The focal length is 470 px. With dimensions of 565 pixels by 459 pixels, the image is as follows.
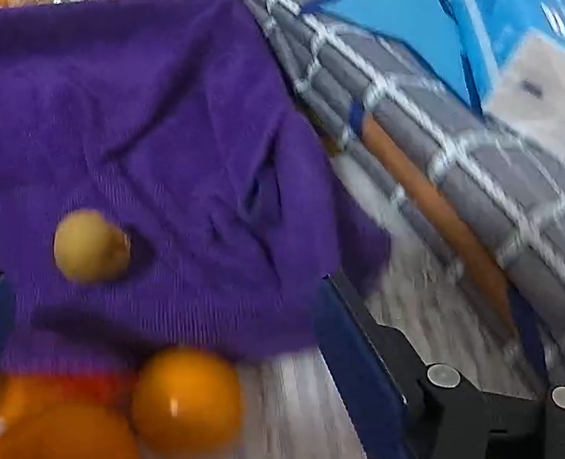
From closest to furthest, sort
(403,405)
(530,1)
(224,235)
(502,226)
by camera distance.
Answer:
1. (403,405)
2. (502,226)
3. (224,235)
4. (530,1)

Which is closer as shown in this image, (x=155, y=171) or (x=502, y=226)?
(x=502, y=226)

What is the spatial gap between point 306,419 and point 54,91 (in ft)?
0.678

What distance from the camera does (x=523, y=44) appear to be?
0.635ft

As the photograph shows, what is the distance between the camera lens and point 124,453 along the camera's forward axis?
0.367 ft

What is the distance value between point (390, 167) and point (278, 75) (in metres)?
0.067

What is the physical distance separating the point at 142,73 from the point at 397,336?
0.206 metres

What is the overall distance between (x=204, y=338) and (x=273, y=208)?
0.206 feet

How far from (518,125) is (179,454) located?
22.0 cm

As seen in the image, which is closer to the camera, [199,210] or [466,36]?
[199,210]

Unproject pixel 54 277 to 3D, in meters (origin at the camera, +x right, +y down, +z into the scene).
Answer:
(-0.084, 0.020, 0.161)

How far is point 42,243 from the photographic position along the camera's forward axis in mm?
171

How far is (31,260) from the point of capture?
0.164 m

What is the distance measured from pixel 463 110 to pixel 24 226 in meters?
0.208

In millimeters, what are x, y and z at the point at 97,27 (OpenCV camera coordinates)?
(-108, -121, 246)

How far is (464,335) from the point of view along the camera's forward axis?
18.0 centimetres

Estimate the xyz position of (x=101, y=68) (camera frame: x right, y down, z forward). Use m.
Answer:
(-0.103, -0.093, 0.245)

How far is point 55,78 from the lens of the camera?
23.3 cm

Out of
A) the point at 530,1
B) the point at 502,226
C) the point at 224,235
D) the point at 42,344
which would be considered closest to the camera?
the point at 42,344

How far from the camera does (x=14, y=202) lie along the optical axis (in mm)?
182

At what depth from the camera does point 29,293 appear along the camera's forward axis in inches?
6.10

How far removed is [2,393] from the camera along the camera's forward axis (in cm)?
13.7

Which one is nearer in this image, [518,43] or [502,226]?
[502,226]
